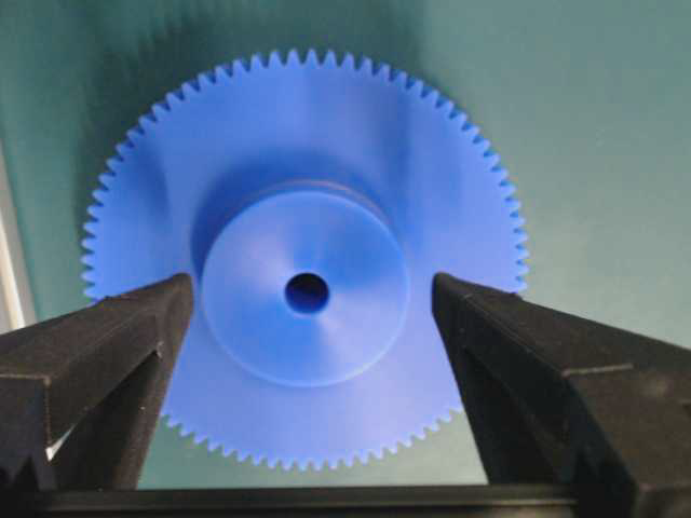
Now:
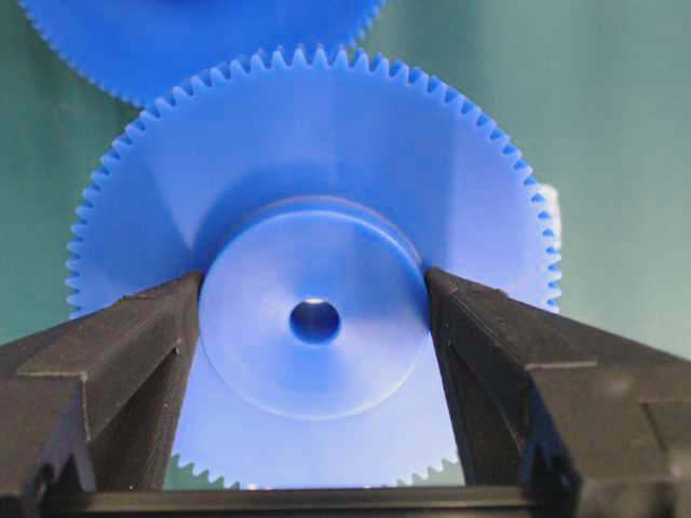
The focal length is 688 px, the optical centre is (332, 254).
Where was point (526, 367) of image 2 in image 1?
on the gripper
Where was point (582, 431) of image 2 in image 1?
on the gripper
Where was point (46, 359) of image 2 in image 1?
on the gripper
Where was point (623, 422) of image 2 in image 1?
on the gripper
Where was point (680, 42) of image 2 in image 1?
out of view
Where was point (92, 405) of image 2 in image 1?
on the gripper
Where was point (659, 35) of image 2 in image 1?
out of view
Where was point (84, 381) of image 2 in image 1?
on the gripper
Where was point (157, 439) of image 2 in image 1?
on the gripper
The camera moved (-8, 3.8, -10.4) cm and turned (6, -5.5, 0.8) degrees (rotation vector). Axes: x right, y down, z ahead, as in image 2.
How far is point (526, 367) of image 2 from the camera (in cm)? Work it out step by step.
Match in image 1: it moves with the camera, so can't triangulate
Estimated depth ≈ 9.7 cm
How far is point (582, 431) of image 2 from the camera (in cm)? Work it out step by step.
Match in image 1: it moves with the camera, so can't triangulate
Estimated depth ≈ 8.7 cm
